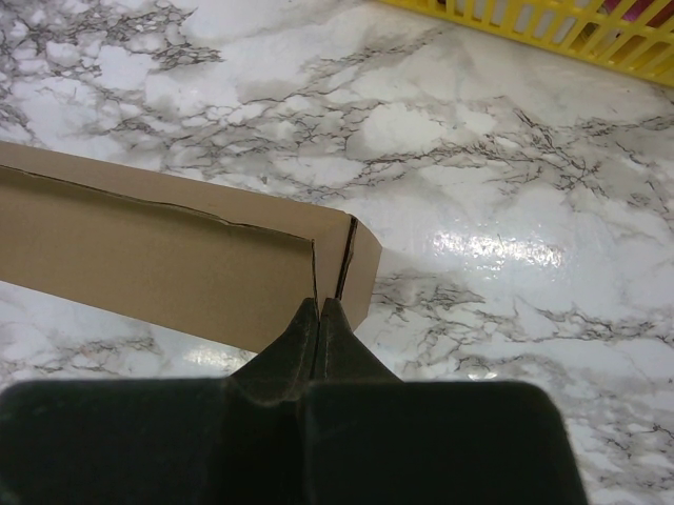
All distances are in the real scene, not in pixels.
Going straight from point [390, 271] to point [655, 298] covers 20.0 cm.
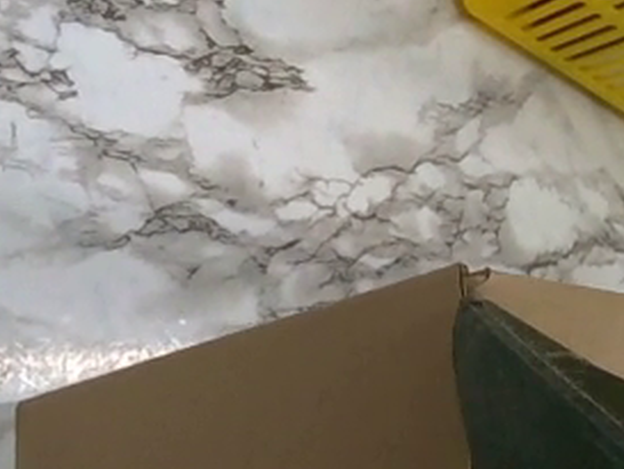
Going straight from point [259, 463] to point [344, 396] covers 2.8 cm.
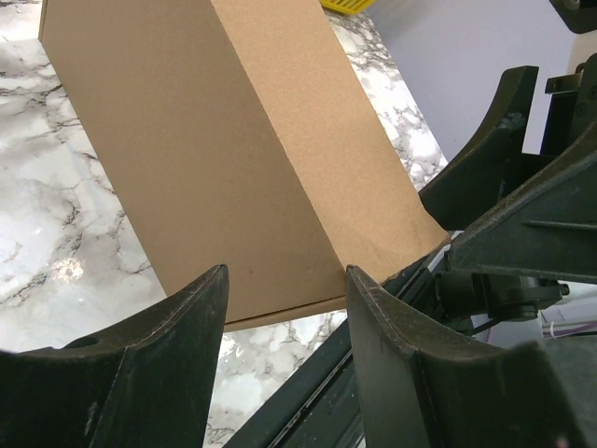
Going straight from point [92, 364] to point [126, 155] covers 22.3 cm.
